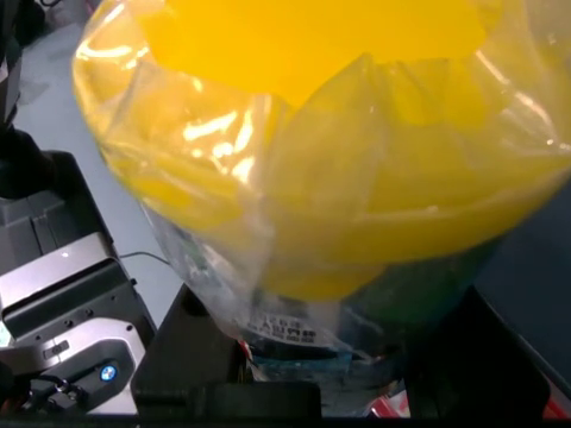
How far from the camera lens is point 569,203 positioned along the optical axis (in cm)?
27.0

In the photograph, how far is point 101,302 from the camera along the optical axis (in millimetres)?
462

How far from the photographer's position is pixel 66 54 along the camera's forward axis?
7.707 feet

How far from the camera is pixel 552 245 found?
254mm

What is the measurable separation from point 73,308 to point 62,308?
11mm

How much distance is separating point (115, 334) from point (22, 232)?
209 millimetres

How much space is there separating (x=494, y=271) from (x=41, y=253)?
50.3cm

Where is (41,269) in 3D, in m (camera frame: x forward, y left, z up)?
(0.472, 0.296, -0.067)

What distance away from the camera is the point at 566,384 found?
208 millimetres

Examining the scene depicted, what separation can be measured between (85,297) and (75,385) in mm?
97

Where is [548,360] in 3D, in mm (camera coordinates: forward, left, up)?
(216, -145, -81)

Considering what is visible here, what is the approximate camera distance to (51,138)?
1.907m

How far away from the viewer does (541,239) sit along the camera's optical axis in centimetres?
25.7

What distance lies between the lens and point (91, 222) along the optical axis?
0.518 metres

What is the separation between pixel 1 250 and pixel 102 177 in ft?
4.186

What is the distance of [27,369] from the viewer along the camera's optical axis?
40.4 cm

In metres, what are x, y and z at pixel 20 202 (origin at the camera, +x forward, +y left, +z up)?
(0.537, 0.366, 0.015)
